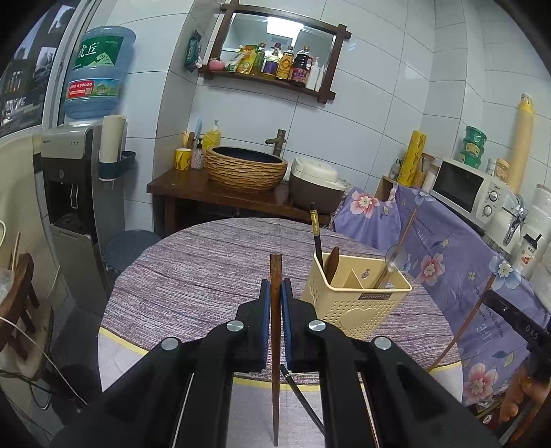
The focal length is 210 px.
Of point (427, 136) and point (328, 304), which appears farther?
point (427, 136)

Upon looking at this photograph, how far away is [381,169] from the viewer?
1.26 m

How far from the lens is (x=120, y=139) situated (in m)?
0.53

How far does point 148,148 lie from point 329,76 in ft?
3.35

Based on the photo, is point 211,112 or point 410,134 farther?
point 410,134

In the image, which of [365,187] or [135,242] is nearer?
[135,242]

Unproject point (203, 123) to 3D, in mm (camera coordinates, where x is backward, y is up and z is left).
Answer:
(-1046, 618, 414)

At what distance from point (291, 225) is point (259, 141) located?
0.68m

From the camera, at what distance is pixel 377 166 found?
4.118ft

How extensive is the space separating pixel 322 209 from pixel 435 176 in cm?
73.7

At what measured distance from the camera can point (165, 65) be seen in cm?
56.1

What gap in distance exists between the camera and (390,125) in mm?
1113

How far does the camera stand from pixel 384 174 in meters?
1.28

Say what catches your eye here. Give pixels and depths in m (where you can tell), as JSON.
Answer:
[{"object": "round table", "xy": [193, 276], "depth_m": 0.386}, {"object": "cream utensil basket", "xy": [357, 303], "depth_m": 0.237}, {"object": "brown chopstick", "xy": [275, 379]}]

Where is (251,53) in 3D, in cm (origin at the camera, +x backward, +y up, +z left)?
(-80.9, 92.5, 12.6)

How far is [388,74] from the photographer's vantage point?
0.94m

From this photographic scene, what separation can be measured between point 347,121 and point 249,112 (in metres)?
0.59

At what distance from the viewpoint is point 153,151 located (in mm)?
732
